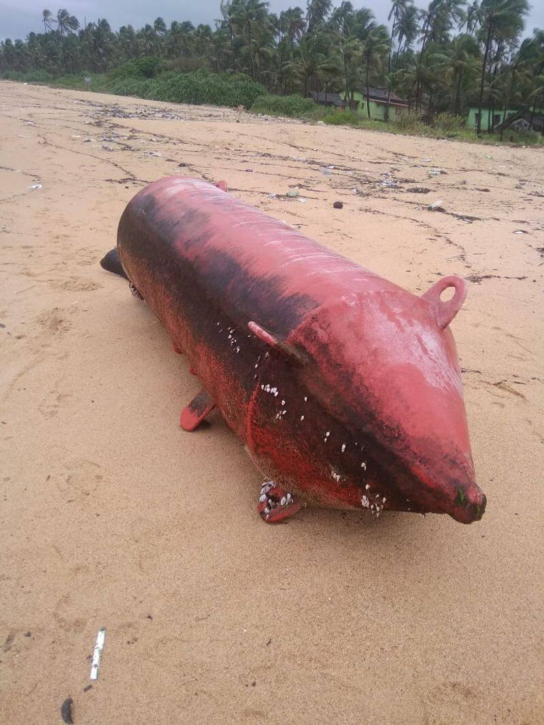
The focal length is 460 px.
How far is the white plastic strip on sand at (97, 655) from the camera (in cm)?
147.1
